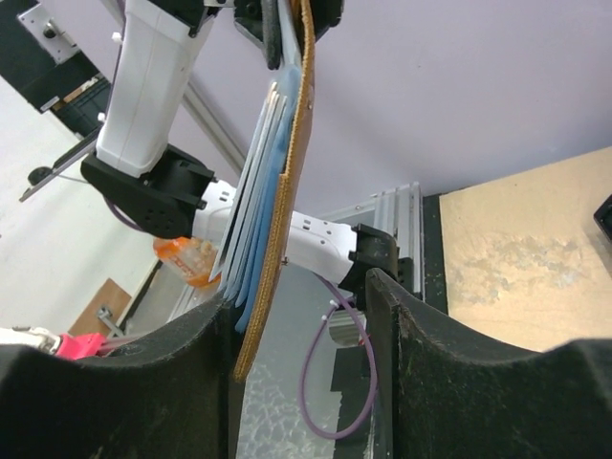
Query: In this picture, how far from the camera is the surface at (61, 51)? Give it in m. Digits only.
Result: 0.94
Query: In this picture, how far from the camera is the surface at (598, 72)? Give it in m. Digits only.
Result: 0.54
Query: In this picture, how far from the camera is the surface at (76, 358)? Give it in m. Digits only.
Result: 0.85
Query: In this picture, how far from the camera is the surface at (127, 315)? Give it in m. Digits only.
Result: 2.64
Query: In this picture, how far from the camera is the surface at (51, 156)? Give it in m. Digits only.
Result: 2.41
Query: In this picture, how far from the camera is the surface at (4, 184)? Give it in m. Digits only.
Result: 2.19
